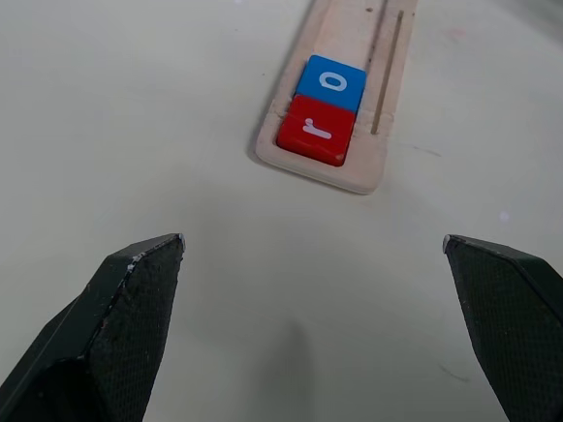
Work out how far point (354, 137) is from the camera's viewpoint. 181 mm
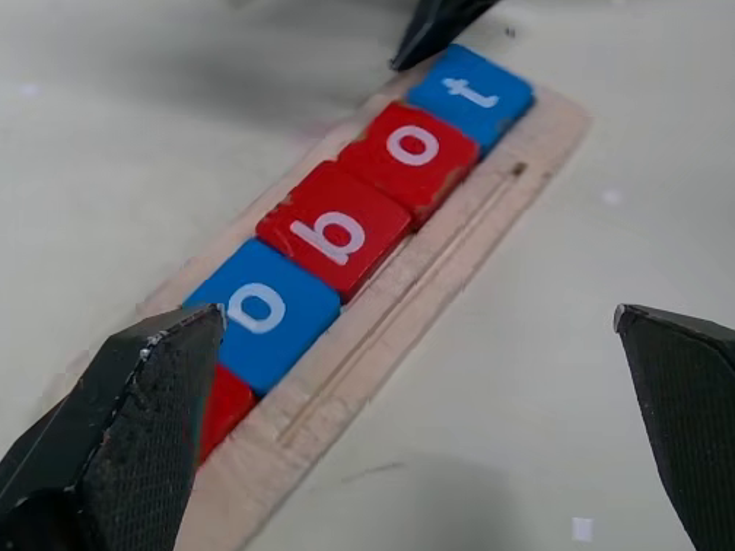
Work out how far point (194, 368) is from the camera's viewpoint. 89 mm
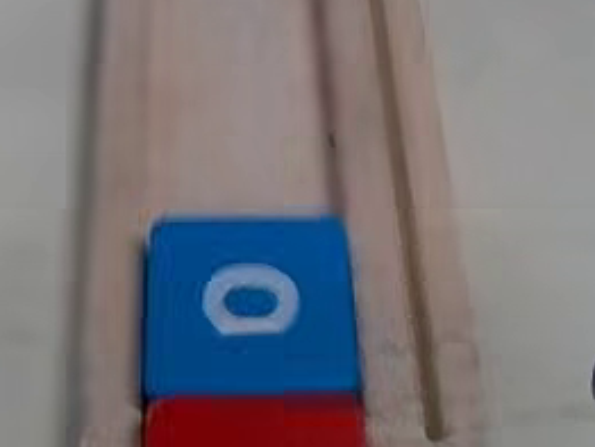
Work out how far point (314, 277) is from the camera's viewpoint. 135 mm
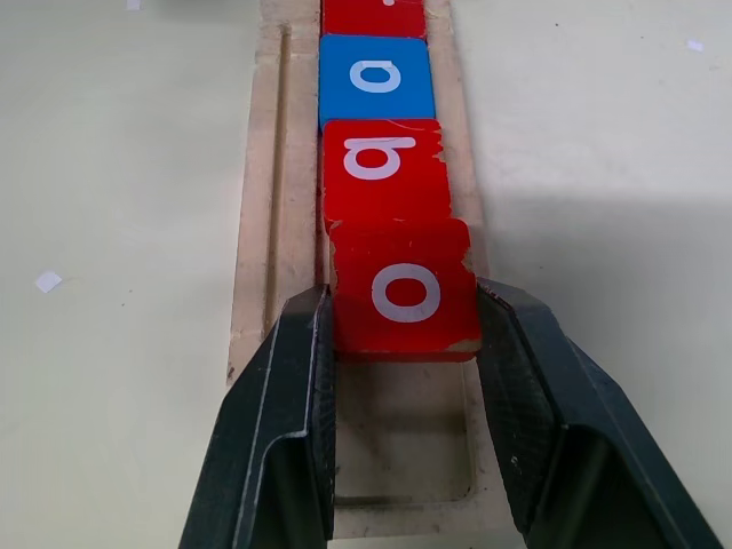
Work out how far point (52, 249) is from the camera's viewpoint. 111 mm
